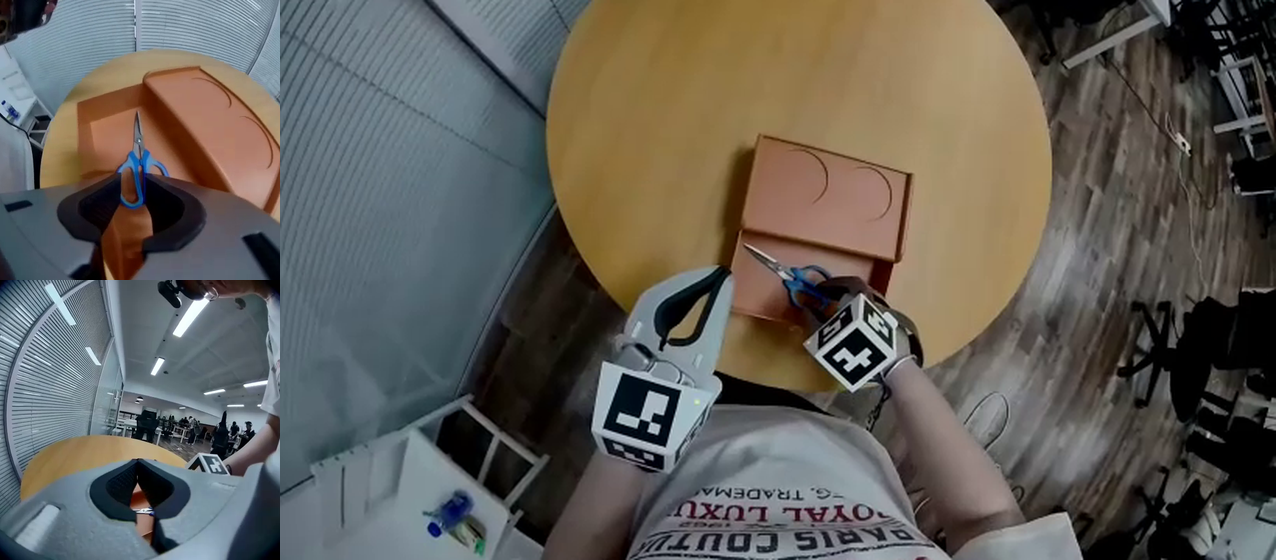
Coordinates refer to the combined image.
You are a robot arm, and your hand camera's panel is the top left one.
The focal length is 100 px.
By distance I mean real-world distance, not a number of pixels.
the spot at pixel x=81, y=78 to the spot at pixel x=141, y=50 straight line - 54.6 cm
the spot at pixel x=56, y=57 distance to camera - 49.2 cm
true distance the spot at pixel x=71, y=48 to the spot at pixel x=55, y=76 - 31.4 cm
